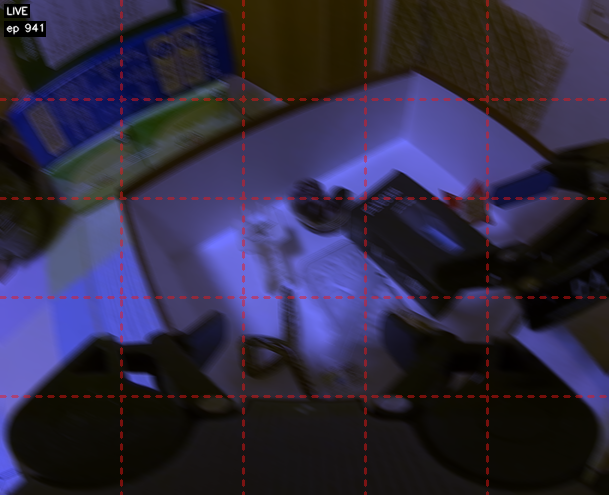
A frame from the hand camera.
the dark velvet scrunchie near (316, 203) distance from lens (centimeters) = 27.3
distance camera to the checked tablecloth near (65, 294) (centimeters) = 27.3
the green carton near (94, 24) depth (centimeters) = 18.3
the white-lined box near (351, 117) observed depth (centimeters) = 29.2
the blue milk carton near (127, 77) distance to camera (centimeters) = 24.7
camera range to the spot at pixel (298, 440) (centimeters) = 5.0
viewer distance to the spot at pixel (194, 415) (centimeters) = 5.7
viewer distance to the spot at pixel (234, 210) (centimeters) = 28.8
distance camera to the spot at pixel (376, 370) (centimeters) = 22.3
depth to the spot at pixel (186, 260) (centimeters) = 28.7
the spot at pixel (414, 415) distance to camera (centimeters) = 5.8
